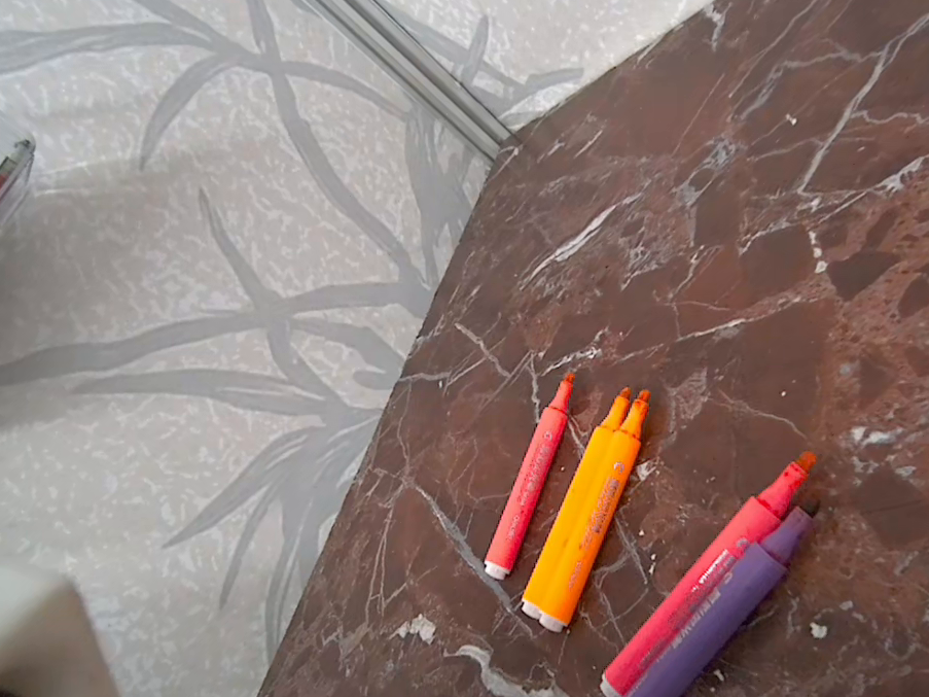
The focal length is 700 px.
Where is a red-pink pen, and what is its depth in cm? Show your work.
Location: (534, 478)
Endpoints: (493, 578), (571, 373)
Apparent span = √((571 − 493)² + (578 − 373)²) = 219 px
Actual span ≈ 12.4 cm
Depth = focal length × actual span ÷ apparent span = 700 × 12.4 ÷ 219 = 39.6 cm
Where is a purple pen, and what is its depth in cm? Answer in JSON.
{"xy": [704, 653], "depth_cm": 26.5}
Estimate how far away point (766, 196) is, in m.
0.370
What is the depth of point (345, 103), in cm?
70.8
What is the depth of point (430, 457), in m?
0.542
